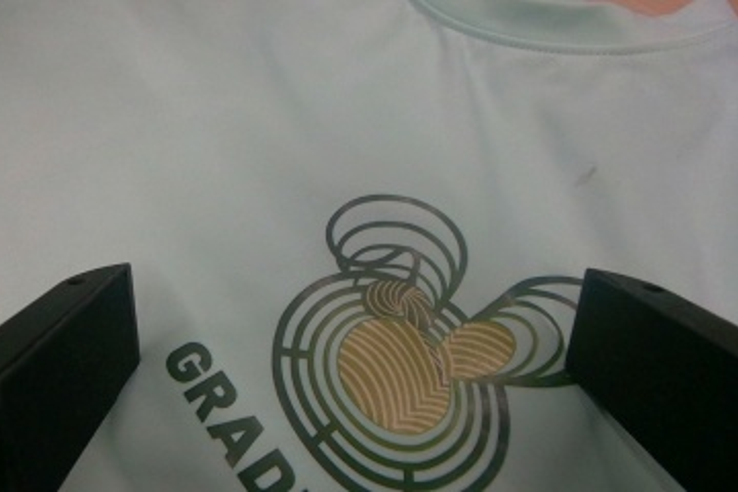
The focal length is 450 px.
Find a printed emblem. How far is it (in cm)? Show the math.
Position in the image: (396, 367)
Opposite edges: (294, 300), (507, 406)
Apparent size = √((507 - 294)² + (406 - 300)²) = 238 px
True size ≈ 4.9 cm
Depth = focal length · true size / apparent size = 450 · 4.9 / 238 = 9.3 cm
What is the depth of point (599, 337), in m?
0.072
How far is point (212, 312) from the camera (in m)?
0.099
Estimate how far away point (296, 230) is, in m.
0.109
